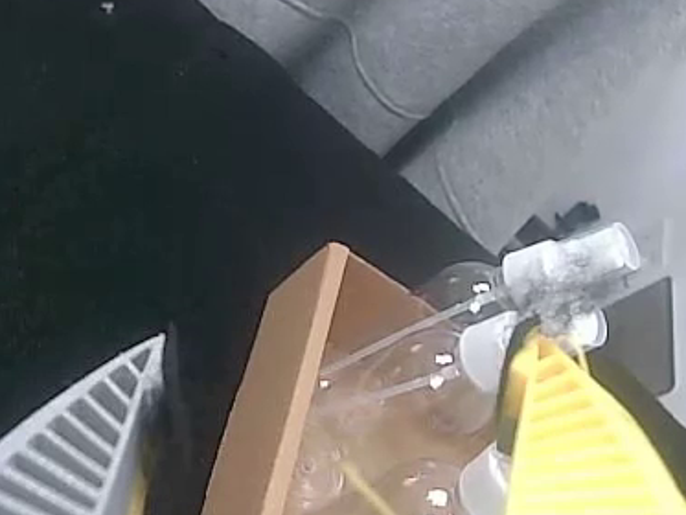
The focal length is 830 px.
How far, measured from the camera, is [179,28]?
1.446 feet

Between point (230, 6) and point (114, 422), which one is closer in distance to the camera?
point (114, 422)

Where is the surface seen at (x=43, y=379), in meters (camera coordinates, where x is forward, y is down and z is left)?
(0.293, 0.044, 0.108)

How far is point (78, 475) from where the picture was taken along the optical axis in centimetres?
9.4

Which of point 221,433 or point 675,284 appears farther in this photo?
point 675,284

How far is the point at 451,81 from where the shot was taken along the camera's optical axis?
634 millimetres

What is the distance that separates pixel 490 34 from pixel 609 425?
539mm

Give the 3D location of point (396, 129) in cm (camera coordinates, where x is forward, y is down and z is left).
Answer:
(66.2, -10.1, -4.2)

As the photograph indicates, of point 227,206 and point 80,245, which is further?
point 227,206

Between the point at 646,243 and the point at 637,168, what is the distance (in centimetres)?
22.0

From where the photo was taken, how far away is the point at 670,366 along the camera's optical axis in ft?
4.694

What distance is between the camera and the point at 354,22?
24.82 inches

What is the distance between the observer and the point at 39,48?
1.221 ft

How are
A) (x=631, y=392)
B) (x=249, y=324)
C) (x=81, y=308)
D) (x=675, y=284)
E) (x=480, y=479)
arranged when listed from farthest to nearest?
(x=675, y=284), (x=631, y=392), (x=249, y=324), (x=81, y=308), (x=480, y=479)

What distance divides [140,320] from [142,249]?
0.035 m

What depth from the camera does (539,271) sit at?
294 mm

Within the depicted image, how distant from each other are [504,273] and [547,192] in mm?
369

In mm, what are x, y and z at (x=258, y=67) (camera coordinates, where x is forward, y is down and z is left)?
(467, -108, 48)

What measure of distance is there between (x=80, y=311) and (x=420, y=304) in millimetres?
136

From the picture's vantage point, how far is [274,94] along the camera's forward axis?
464mm

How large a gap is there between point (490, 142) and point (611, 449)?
55.1 centimetres

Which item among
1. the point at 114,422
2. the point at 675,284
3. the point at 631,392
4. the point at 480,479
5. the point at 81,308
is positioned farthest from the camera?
the point at 675,284

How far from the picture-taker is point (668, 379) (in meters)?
1.420
